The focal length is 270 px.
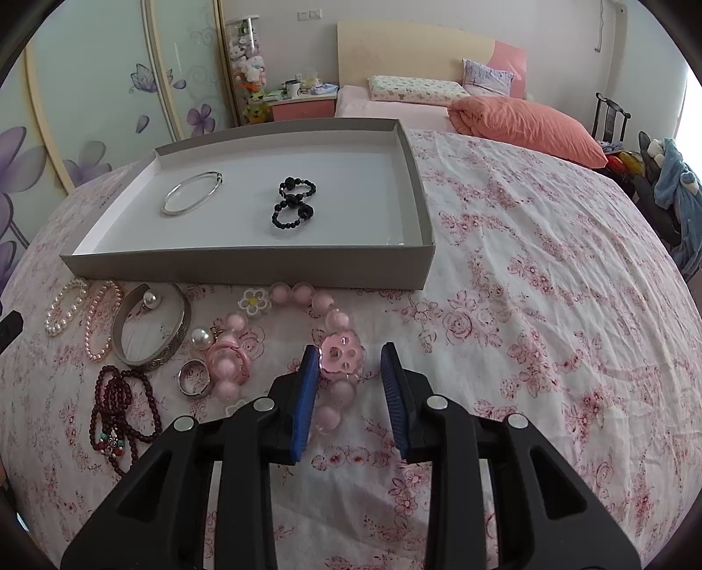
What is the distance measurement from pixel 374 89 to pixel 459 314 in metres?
1.709

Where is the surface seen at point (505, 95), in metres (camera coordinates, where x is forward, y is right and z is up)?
(1.405, 1.159, 1.412)

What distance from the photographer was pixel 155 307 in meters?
0.147

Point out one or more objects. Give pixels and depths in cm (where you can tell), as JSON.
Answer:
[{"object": "ring", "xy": [195, 377]}, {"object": "bangle", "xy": [191, 193]}, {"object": "silver cuff", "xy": [152, 329], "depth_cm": 13.8}, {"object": "pink bead bracelet", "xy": [342, 356]}]

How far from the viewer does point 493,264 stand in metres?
0.163

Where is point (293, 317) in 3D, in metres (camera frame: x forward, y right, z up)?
(0.144, -0.031, -0.018)

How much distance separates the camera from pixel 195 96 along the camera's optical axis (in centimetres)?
121.3

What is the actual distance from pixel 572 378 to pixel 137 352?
0.263 m

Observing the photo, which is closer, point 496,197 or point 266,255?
point 266,255

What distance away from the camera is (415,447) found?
0.063 m

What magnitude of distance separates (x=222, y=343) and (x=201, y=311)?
39 millimetres

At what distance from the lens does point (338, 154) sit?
10.19 inches

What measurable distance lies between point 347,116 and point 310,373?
4.625ft

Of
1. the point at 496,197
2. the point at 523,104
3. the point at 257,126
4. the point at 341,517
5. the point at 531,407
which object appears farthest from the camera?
the point at 523,104

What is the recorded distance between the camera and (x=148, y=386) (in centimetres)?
11.3

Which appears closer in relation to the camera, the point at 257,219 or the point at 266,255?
the point at 266,255

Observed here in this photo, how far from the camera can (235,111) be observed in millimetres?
1750

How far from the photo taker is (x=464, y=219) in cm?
19.3
